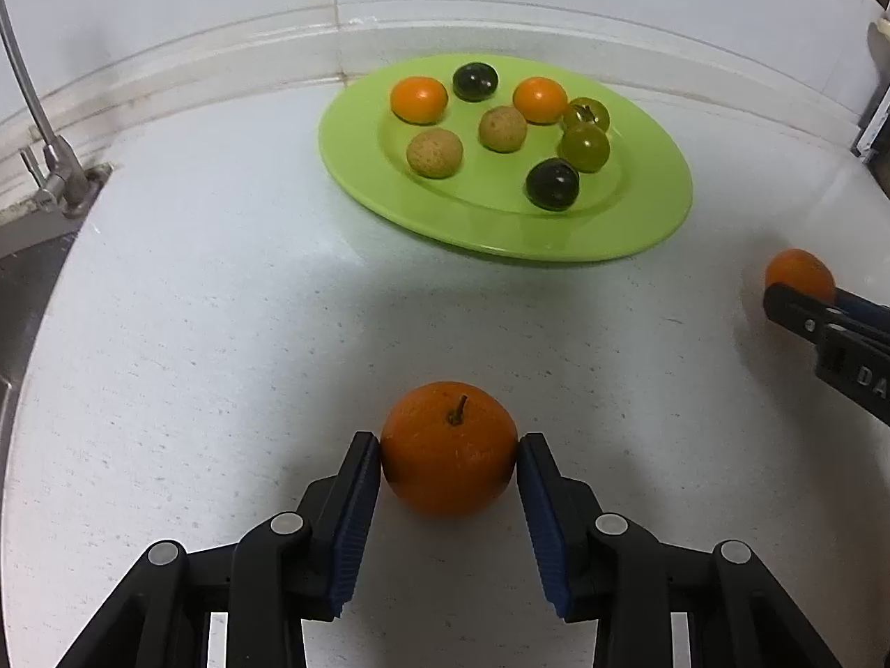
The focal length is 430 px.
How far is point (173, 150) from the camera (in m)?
0.23
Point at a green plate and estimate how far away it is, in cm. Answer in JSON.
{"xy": [628, 206], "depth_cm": 20.0}
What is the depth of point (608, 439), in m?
0.15
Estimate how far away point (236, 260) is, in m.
0.18
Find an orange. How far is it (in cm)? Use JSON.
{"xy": [447, 445], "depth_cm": 10.4}
